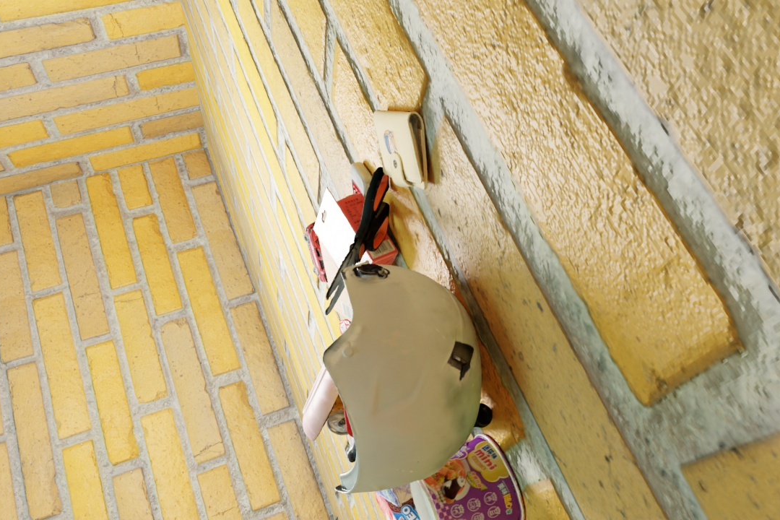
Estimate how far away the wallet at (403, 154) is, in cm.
73.7
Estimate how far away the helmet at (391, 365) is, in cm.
70.1
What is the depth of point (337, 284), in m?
1.144
